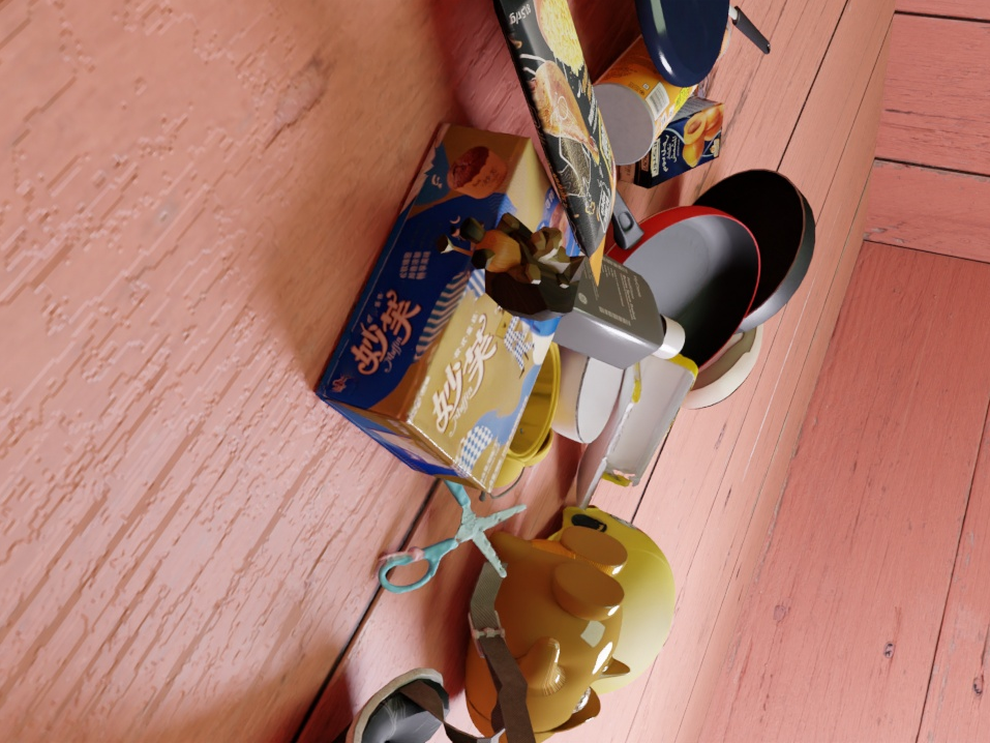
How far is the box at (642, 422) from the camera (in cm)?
98.9
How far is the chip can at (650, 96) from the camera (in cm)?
88.2
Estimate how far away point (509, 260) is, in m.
0.526
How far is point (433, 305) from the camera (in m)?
0.617
